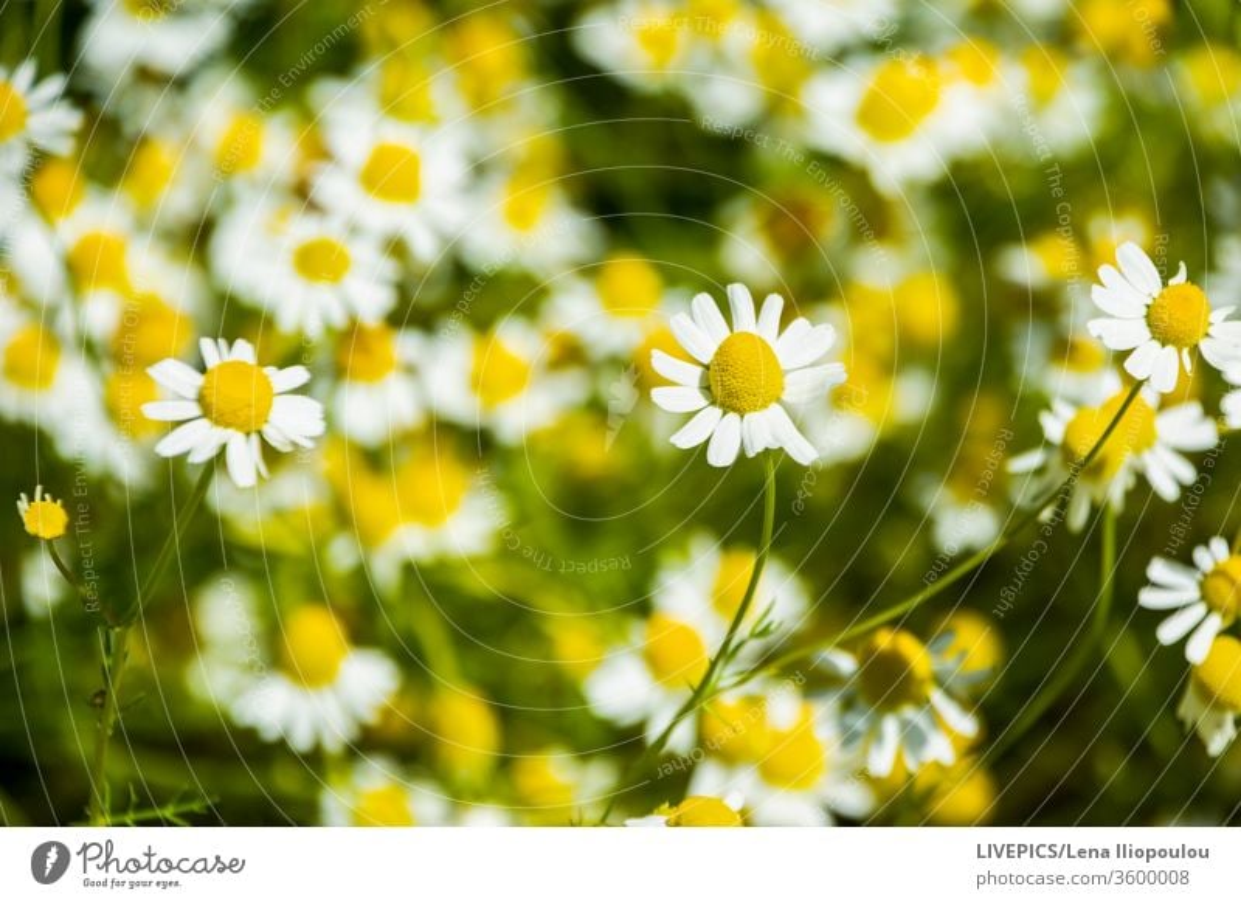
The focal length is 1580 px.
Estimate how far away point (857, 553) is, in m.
0.179
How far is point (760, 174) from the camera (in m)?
0.183
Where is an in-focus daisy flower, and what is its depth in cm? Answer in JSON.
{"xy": [1120, 450], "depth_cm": 16.7}
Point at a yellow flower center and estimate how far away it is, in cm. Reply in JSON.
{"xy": [1119, 438], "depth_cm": 16.6}
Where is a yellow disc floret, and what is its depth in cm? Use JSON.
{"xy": [314, 646], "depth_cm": 17.0}
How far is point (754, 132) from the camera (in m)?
0.182
